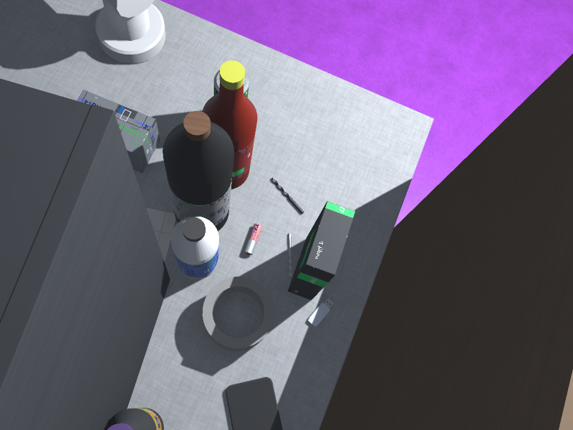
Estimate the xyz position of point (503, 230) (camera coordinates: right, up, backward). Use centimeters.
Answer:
(28.8, -2.0, -78.0)

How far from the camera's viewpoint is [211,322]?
2.787ft

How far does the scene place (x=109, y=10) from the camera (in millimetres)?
923

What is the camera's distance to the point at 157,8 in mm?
1055

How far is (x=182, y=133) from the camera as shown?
0.680m

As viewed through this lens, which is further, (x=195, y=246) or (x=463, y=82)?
(x=463, y=82)

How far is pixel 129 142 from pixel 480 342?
22.39 inches

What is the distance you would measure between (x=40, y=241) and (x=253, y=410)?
579 millimetres

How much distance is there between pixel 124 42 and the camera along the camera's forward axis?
98.7 centimetres

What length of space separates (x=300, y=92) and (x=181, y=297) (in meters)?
0.415

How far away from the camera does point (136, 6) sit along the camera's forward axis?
891 millimetres

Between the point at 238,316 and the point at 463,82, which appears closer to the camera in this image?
the point at 238,316

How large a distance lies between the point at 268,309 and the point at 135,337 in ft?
0.692

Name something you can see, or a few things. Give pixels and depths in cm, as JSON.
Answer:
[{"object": "bottle", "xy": [234, 117], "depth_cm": 75.9}, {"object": "box", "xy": [321, 251], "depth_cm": 75.4}, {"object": "battery", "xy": [253, 239], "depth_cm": 93.0}]

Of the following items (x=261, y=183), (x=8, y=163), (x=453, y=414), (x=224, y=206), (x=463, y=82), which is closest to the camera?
(x=8, y=163)

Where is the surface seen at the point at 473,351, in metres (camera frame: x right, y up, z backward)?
(0.225, -0.164, -0.705)

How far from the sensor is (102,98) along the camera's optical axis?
905 millimetres

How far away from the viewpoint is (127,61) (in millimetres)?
1007
